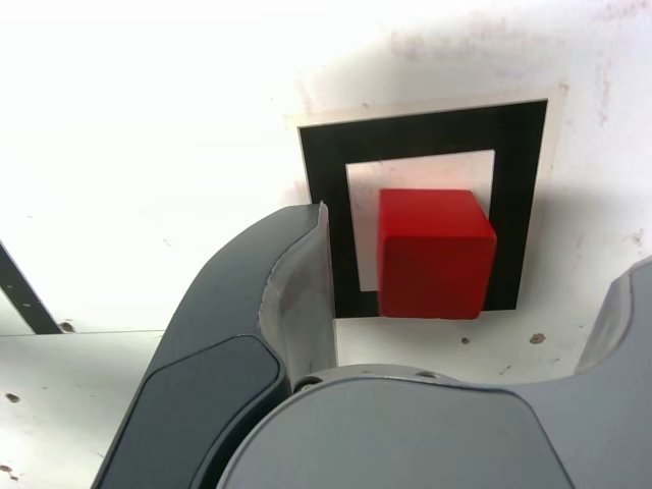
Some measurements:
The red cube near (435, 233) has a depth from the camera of 14.3 centimeters.
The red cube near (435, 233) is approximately 4.1 centimeters in width.
